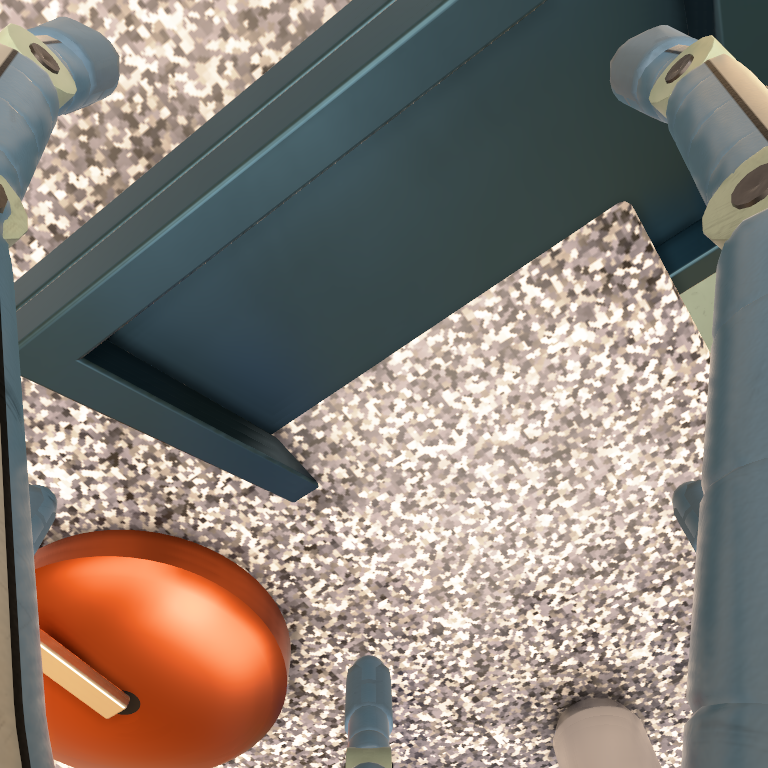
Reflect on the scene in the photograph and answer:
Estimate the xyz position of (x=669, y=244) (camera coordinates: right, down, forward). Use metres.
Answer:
(0.140, -0.068, 0.314)

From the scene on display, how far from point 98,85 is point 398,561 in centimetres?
30.1

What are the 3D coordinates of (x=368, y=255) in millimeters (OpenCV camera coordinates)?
(-6, -53, 263)

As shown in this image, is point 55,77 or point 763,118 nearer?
point 763,118

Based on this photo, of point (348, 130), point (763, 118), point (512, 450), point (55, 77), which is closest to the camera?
point (763, 118)

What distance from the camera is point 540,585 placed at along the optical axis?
0.381 meters

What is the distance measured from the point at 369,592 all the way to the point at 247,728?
110 millimetres

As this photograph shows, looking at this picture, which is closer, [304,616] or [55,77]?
[55,77]

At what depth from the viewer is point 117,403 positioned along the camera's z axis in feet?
0.827

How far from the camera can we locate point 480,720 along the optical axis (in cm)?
43.0

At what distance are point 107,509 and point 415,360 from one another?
0.187 meters

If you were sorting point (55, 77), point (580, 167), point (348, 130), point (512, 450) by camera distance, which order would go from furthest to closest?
point (512, 450) → point (580, 167) → point (348, 130) → point (55, 77)

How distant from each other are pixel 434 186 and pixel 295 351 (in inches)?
3.79

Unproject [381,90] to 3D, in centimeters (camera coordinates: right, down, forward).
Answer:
(-0.1, -8.7, 19.1)

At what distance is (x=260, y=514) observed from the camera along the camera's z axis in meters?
0.353

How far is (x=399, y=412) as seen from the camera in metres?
0.329

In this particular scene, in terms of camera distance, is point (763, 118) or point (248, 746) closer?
point (763, 118)

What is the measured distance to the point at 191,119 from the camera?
26.7cm

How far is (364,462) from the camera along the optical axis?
0.341m

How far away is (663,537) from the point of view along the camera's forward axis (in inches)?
14.51

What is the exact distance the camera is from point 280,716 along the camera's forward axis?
0.423 metres

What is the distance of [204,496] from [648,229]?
0.866 feet

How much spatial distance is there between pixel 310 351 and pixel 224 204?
0.103 m
